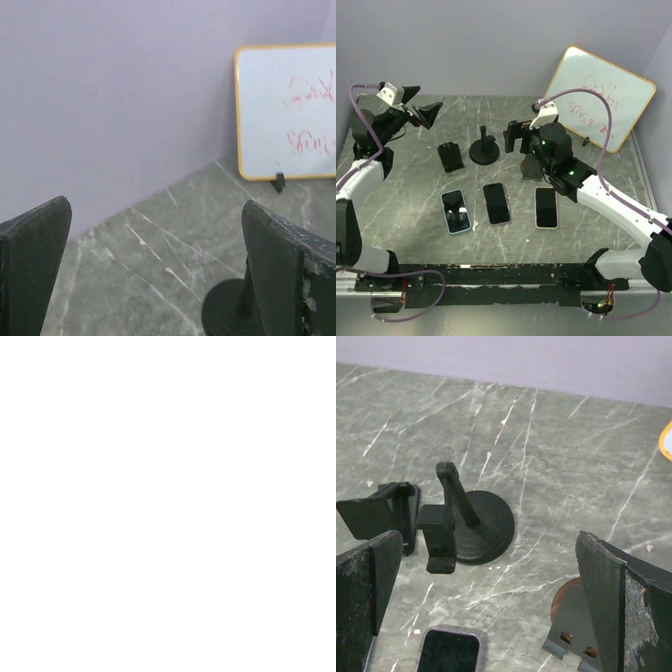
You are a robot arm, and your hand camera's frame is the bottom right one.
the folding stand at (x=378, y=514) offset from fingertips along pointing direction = 0.153m.
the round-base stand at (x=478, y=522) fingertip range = 0.274m.
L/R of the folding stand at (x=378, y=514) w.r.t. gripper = Left.
